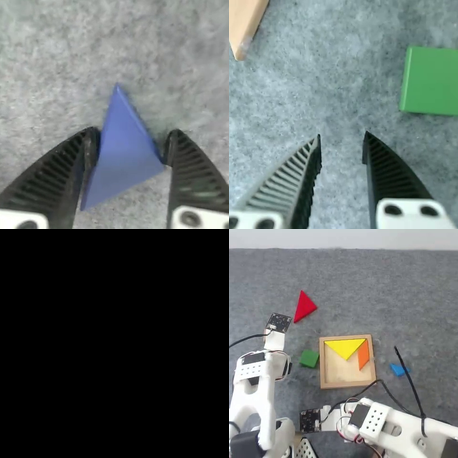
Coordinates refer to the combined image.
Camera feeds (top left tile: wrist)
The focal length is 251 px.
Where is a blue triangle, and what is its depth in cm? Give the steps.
Pixel: (124, 151)
Endpoints: (100, 147), (163, 165)
Size in pixels = sqrt((163 - 100)^2 + (165 - 147)^2) = 66 px
Real size: about 3.0 cm
Distance from the camera = focal length * real size / size in pixels = 251 * 3.0 / 66 = 11.4 cm
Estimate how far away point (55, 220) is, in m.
0.075
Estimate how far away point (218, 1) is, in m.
0.098
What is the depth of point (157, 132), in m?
0.118
